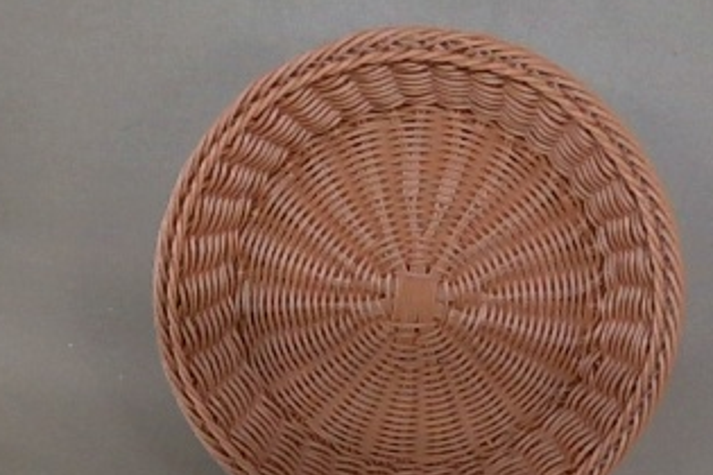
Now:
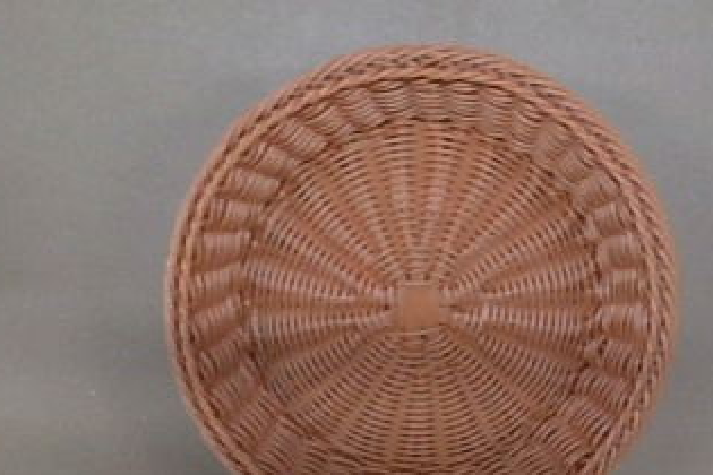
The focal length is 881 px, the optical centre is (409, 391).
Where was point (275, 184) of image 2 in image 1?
[283, 154]
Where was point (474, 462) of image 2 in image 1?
[452, 464]
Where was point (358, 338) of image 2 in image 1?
[350, 323]
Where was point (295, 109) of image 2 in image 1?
[313, 79]
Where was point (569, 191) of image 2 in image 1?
[583, 199]
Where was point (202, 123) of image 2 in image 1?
[216, 82]
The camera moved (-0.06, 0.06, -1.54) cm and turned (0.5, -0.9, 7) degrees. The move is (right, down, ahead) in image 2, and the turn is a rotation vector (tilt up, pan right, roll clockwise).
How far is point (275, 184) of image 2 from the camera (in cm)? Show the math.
Same point in image 1: (283, 154)
Lens distortion: small
Without the rotation = (283, 154) rotated by (-0.5, 0.9, -7) degrees = (270, 179)
Shift in x = 270 - 275 = -5 px, too small to triangulate
Estimated depth ≈ 52.0 cm
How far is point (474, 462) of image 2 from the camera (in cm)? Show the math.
Same point in image 1: (452, 464)
Lens distortion: small
Without the rotation = (452, 464) rotated by (-0.5, 0.9, -7) degrees = (475, 465)
Shift in y = 465 - 462 = 3 px, too small to triangulate
Estimated depth ≈ 56.7 cm
